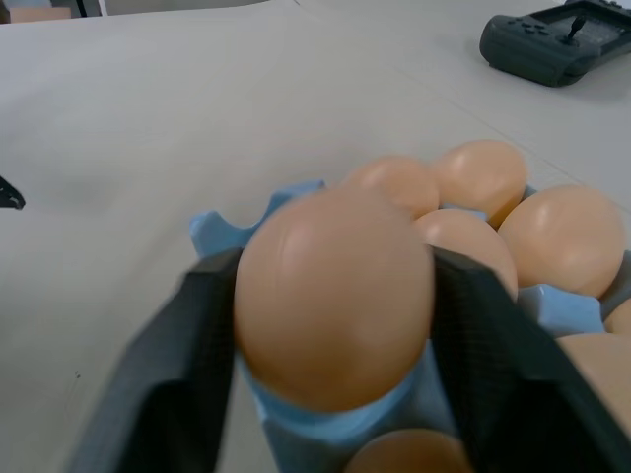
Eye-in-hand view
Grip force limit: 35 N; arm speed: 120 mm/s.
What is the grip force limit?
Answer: The grip force limit is 35 N.
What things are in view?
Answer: Eggs, blue carton, gripper jaws, table, dark handheld device
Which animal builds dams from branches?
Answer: The beaver
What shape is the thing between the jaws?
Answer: Rounded, like an oval
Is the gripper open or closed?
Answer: Closed around an egg
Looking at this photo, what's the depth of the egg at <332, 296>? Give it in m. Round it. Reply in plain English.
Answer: The depth is 0.07 m.
